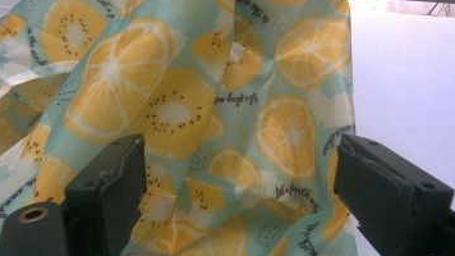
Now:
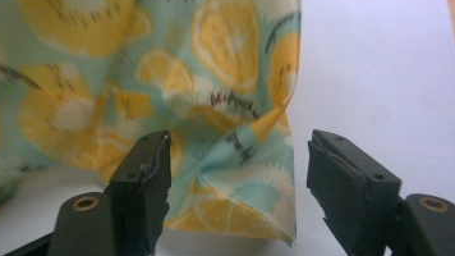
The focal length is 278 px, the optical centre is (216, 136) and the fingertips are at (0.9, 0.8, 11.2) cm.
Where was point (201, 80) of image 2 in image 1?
[266, 174]
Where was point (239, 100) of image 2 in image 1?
[298, 189]
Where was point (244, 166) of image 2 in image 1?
out of view
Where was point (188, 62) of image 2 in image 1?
[255, 158]
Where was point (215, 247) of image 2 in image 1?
out of view
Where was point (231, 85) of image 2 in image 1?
[291, 175]
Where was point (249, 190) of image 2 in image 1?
out of view
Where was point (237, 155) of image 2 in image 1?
[307, 255]
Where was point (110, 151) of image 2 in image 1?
[184, 237]
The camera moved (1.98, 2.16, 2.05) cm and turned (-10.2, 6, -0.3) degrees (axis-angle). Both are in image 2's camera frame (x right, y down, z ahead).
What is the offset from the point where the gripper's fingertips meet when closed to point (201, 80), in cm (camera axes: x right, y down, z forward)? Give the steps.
In image 1: (266, 174)
Lens distortion: small
Corrected for the turn = (266, 174) rotated by (10.2, -6, 0.3) degrees = (236, 124)
Disparity in y = 124 − 80 = 44 px
Pixels from centre = 124 − 136 = -12 px
Depth = (focal length × move down − pixels from centre × move ahead) / disparity = (278 × 2.16 − (-12) × 2.05) / 44 = (600.48 − (-24.6)) / 44 = 625.08 / 44 = 14.2 cm
Right of the camera = (x − centre x) × depth / focal length = (201 − 216) × 14.2 / 278 = -0.8 cm
Down from the camera = (y − centre y) × depth / focal length = (80 − 136) × 14.2 / 278 = -2.9 cm
Offset = (right, down, depth) − fingertips = (-0.8, -2.9, 14.2) − (0.9, 0.8, 11.2) = (-1.7, -3.7, 3.0) cm
Is that point where the fingertips would close? no
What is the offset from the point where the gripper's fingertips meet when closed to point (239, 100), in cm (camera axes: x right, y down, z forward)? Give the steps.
In image 1: (298, 189)
Lens distortion: small
Corrected for the turn = (298, 189) rotated by (10.2, -6, 0.3) degrees = (266, 139)
Disparity in y = 139 − 100 = 39 px
Pixels from centre = 139 − 136 = 3 px
Depth = (focal length × move down − pixels from centre × move ahead) / disparity = (278 × 2.16 − 3 × 2.05) / 39 = (600.48 − 6.15) / 39 = 594.33 / 39 = 15.2 cm
Right of the camera = (x − centre x) × depth / focal length = (239 − 216) × 15.2 / 278 = 1.3 cm
Down from the camera = (y − centre y) × depth / focal length = (100 − 136) × 15.2 / 278 = -2.0 cm
Offset = (right, down, depth) − fingertips = (1.3, -2.0, 15.2) − (0.9, 0.8, 11.2) = (0.4, -2.8, 4.0) cm
Is that point where the fingertips would close? no
